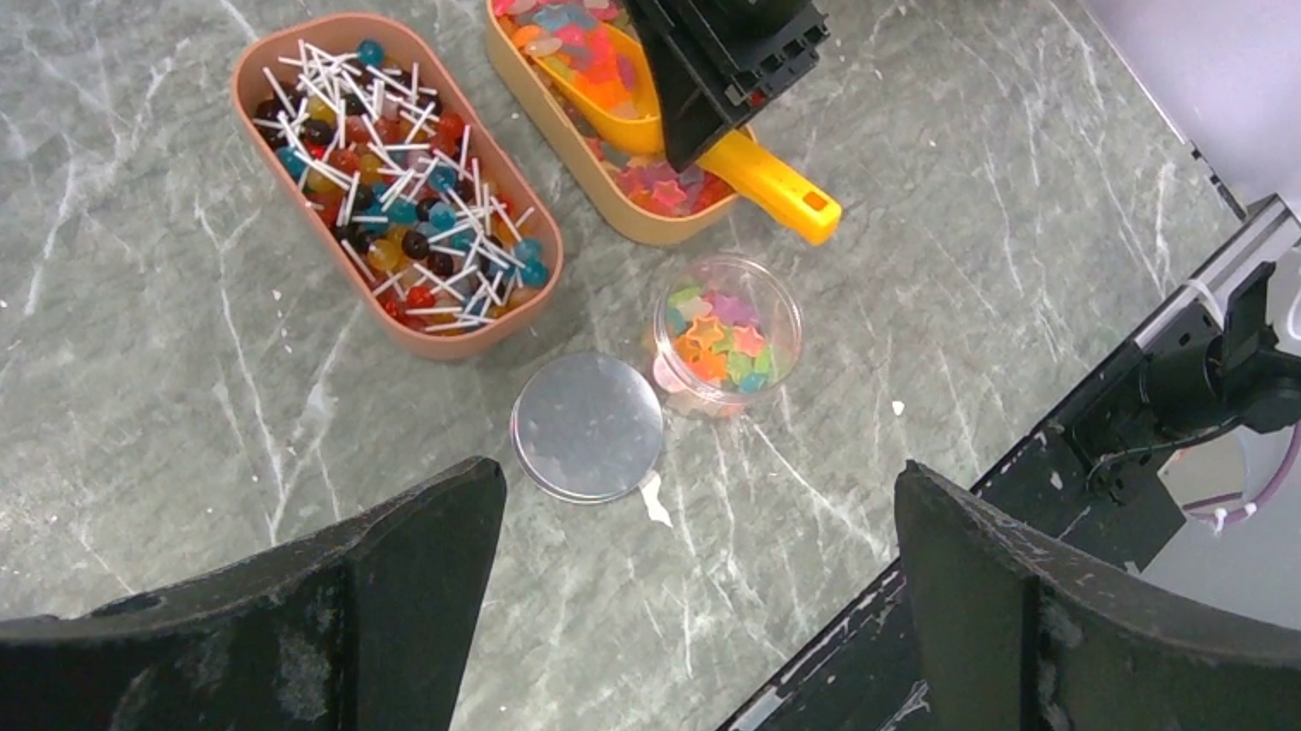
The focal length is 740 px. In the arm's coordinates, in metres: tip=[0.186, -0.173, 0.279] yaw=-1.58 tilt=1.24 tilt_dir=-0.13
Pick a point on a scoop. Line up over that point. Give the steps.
Scoop: at (740, 162)
Where the gripper would land: (539, 571)
Gap right in the image ~ 0.079 m
Gap up in the image ~ 0.217 m
Image right, in the arm's axes = (cos(yaw), sin(yaw)) = (cos(-1.58), sin(-1.58)) = (-0.009, -1.000)
Image up, in the arm's axes = (-sin(yaw), cos(yaw)) = (1.000, -0.009)
Move = gap right * image right + gap up * image up = 0.079 * (-0.009, -1.000) + 0.217 * (1.000, -0.009) = (0.216, -0.081) m
Goal = tip + move = (0.186, -0.173) + (0.216, -0.081) = (0.402, -0.254) m
Length of the move = sqrt(0.216**2 + (-0.081)**2) = 0.231 m
Lined up before the move (within 0.02 m)? 0.231 >= 0.02, so no
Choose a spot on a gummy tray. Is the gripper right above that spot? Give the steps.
Gummy tray: at (335, 33)
Where the gripper would land: (539, 571)
Gap right in the image ~ -0.139 m
Gap up in the image ~ 0.272 m
Image right, in the arm's axes = (cos(yaw), sin(yaw)) = (cos(-1.58), sin(-1.58)) = (-0.009, -1.000)
Image up, in the arm's axes = (-sin(yaw), cos(yaw)) = (1.000, -0.009)
Move = gap right * image right + gap up * image up = -0.139 * (-0.009, -1.000) + 0.272 * (1.000, -0.009) = (0.273, 0.137) m
Goal = tip + move = (0.186, -0.173) + (0.273, 0.137) = (0.459, -0.036) m
Length of the move = sqrt(0.273**2 + 0.137**2) = 0.305 m
Lined up (within 0.02 m)? 0.305 >= 0.02, so no
